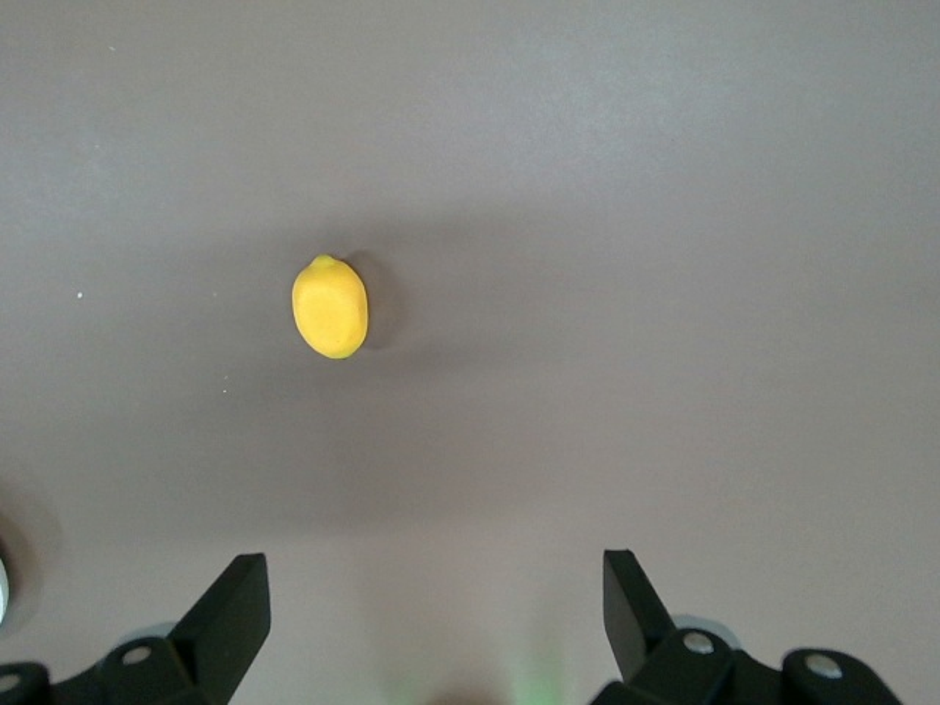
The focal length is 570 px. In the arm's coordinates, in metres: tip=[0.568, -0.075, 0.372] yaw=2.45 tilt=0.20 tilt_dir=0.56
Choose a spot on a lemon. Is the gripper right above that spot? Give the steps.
Lemon: pixel (331, 304)
Spot straight below the gripper: (483, 298)
Error right in the image ≈ -0.126 m
Error up in the image ≈ 0.005 m
Image right, in the arm's axes = (cos(yaw), sin(yaw)) = (cos(2.45), sin(2.45)) = (-0.770, 0.638)
Image up, in the arm's axes = (-sin(yaw), cos(yaw)) = (-0.638, -0.770)
Move = error right × image right + error up × image up = -0.126 × (-0.770, 0.638) + 0.005 × (-0.638, -0.770) = (0.094, -0.084) m
Target = tip + move = (0.568, -0.075) + (0.094, -0.084) = (0.662, -0.159) m
Distance to move = √(0.094² + (-0.084)²) = 0.126 m
Lined up (within 0.02 m)? 0.126 ≥ 0.02, so no
